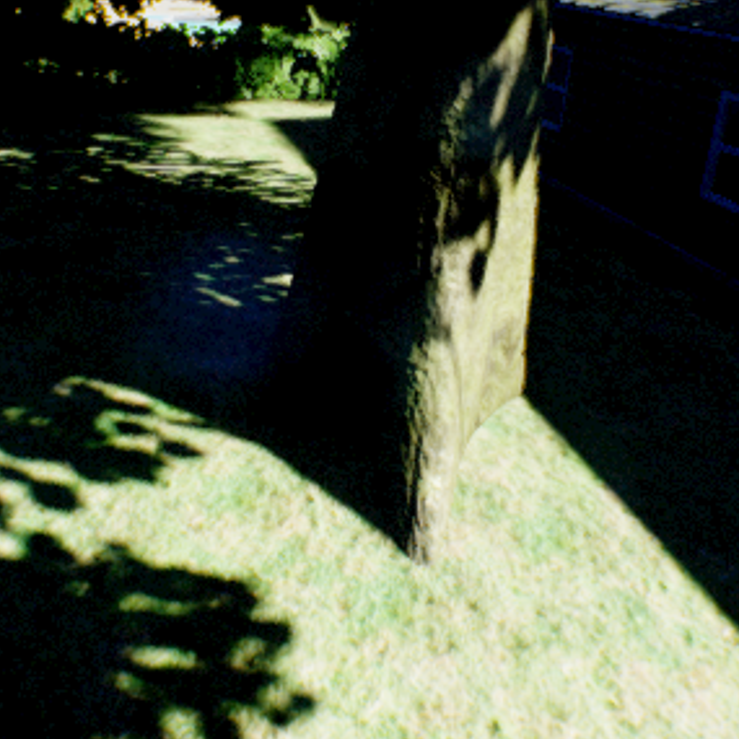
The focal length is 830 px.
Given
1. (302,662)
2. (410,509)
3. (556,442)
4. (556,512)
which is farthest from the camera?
(556,442)

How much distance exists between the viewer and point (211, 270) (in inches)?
415

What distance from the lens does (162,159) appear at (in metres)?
14.9

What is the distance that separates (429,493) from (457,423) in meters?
0.65

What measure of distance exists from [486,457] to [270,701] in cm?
300

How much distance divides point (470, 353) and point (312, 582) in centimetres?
215

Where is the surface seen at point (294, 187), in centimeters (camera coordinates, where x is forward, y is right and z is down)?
(1408, -130, -316)

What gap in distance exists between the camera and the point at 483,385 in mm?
7634

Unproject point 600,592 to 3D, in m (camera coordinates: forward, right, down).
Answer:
(6.21, 1.61, 1.49)

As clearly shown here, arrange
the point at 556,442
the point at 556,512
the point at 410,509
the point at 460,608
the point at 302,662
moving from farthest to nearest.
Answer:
the point at 556,442
the point at 556,512
the point at 410,509
the point at 460,608
the point at 302,662

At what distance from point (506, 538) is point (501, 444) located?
1.25 meters

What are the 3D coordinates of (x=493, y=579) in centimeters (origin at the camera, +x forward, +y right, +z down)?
(622, 87, 141)

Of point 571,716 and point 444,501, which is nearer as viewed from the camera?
point 571,716

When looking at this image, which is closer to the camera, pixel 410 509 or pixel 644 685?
pixel 644 685

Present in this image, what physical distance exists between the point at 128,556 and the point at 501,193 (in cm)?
387

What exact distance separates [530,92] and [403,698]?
442cm

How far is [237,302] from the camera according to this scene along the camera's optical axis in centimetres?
980

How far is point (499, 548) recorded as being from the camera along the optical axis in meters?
6.50

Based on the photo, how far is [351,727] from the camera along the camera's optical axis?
511 centimetres

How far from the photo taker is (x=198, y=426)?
24.6 feet

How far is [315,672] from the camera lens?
17.7 ft

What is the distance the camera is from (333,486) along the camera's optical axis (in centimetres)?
696

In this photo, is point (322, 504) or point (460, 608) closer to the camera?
point (460, 608)
